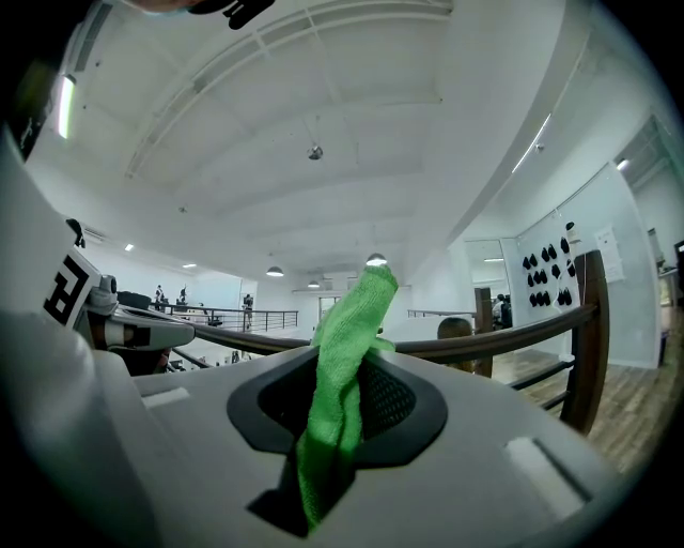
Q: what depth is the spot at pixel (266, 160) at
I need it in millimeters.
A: 2465mm
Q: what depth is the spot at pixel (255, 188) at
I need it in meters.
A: 3.110m
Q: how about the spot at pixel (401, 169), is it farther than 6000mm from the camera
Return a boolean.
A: false
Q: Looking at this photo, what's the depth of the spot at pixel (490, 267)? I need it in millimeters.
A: 2705mm
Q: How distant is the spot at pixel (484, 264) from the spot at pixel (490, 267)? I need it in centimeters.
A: 13.4cm
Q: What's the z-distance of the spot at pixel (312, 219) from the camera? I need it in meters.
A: 4.295m
